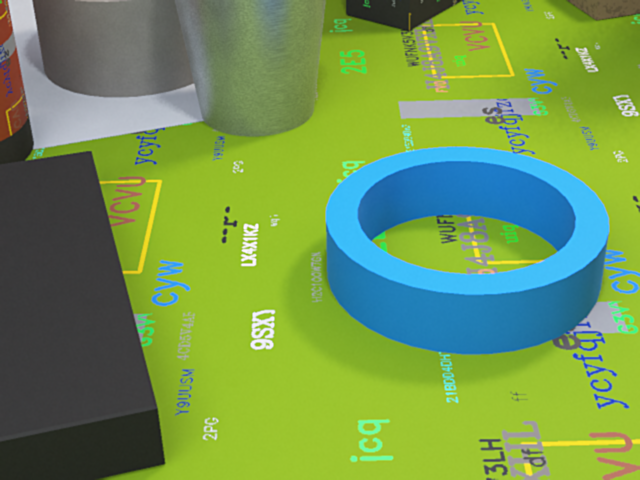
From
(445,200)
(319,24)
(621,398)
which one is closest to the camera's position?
(621,398)

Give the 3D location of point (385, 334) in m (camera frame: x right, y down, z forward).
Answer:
(0.022, 0.031, 0.367)

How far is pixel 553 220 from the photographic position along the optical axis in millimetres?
406

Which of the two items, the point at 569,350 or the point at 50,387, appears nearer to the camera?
the point at 50,387

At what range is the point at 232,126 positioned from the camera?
0.49 meters

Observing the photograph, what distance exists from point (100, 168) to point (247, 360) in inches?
5.86

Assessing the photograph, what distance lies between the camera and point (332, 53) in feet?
1.86

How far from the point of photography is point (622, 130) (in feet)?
1.60

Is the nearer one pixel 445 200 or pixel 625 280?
pixel 625 280

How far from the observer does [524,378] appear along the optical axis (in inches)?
13.70

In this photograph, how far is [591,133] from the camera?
1.595 feet

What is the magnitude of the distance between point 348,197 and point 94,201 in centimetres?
9.3

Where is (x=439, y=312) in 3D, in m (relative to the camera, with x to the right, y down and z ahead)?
(0.038, 0.023, 0.351)

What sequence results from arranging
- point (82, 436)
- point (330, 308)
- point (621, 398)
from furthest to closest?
1. point (330, 308)
2. point (621, 398)
3. point (82, 436)

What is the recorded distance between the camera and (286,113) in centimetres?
48.8

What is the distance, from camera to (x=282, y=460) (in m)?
0.32

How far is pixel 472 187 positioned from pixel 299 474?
15.4 cm

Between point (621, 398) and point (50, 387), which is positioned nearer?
point (50, 387)

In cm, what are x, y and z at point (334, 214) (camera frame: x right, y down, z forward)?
(0.5, -0.9, 38.8)

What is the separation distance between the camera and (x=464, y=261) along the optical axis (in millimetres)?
404

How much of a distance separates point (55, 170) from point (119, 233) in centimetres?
3.4

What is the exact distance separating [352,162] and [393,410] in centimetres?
15.8

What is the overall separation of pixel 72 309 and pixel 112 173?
131 mm
